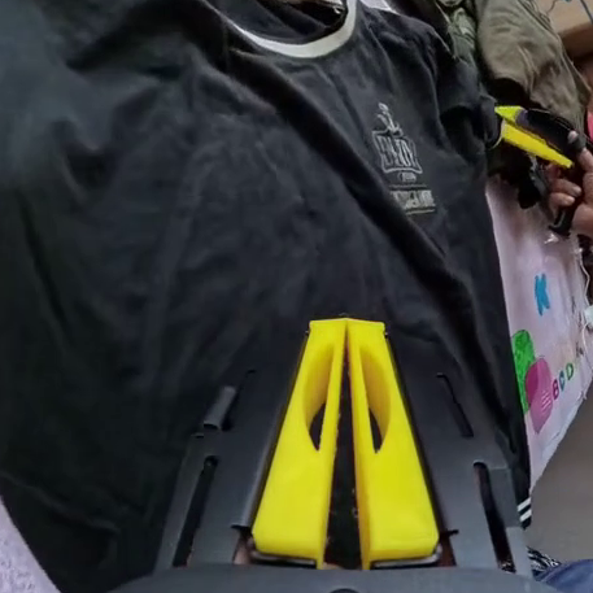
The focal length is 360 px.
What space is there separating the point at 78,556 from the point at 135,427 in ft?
0.268

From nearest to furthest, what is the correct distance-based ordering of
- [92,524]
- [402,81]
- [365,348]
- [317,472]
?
[317,472] < [365,348] < [92,524] < [402,81]

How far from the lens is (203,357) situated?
221 millimetres

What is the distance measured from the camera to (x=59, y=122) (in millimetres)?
172

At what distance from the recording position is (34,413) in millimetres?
150

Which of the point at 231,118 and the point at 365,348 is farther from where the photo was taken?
the point at 231,118

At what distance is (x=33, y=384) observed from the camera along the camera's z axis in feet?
0.500

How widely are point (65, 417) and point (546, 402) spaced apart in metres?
0.725

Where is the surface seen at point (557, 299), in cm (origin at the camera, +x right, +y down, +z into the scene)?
(57.3, -0.6, 67.5)

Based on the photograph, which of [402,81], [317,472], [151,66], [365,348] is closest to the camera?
[317,472]

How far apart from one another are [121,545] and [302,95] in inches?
13.60

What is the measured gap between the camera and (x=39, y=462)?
0.146 meters

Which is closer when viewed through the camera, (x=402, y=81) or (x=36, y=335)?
(x=36, y=335)

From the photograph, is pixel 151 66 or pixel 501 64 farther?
pixel 501 64

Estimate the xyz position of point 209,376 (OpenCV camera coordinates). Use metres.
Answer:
(-0.055, 0.049, 0.221)

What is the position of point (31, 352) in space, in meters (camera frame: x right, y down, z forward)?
(-0.132, 0.024, 0.154)

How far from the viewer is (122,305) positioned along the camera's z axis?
0.195 m

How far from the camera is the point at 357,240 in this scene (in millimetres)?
310

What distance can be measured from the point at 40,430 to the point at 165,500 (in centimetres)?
8.2

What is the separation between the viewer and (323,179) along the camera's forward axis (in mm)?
303

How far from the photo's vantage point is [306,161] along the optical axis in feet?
0.967
